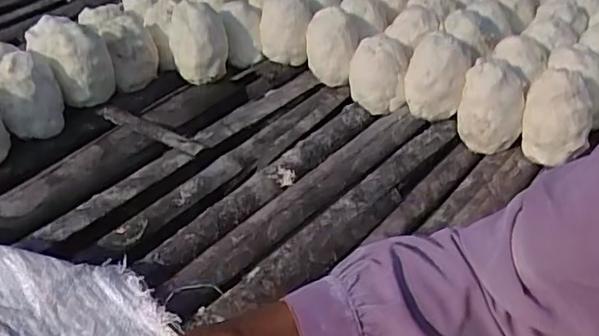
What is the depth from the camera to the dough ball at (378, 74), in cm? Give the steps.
Opposite edges: (379, 33), (379, 115)
Actual size parallel to the image plane ≈ 11.2 cm
Apparent size = 115 - 33 = 82 px
Focal length ≈ 590 px
Depth = focal length × actual size / apparent size = 590 × 11.2 / 82 = 80.6 cm
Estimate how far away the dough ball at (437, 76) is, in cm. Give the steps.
Opposite edges: (450, 34), (423, 119)
Actual size parallel to the image plane ≈ 11.6 cm
Apparent size = √((450 - 423)² + (119 - 34)²) = 89 px
Depth = focal length × actual size / apparent size = 590 × 11.6 / 89 = 76.9 cm
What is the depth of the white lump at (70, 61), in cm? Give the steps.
Opposite edges: (43, 15), (106, 101)
Actual size parallel to the image plane ≈ 14.7 cm
Apparent size = √((106 - 43)² + (101 - 15)²) = 107 px
Depth = focal length × actual size / apparent size = 590 × 14.7 / 107 = 81.1 cm
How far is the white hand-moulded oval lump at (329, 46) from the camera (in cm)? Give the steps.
Opposite edges: (332, 6), (332, 87)
Actual size parallel to the image plane ≈ 11.7 cm
Apparent size = 87 - 6 = 81 px
Depth = focal length × actual size / apparent size = 590 × 11.7 / 81 = 85.2 cm
